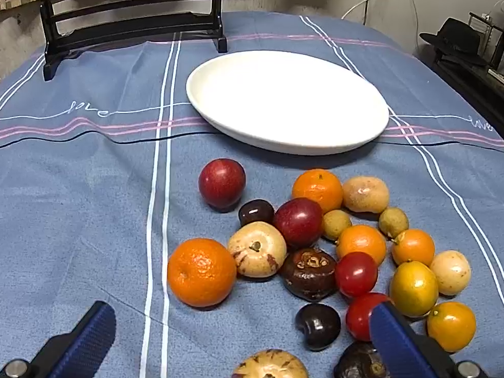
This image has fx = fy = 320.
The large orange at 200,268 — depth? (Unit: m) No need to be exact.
0.19
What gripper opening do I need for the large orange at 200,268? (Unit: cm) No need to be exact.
4
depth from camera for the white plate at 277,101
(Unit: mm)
396
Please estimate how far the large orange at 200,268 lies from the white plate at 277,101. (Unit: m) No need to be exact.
0.28
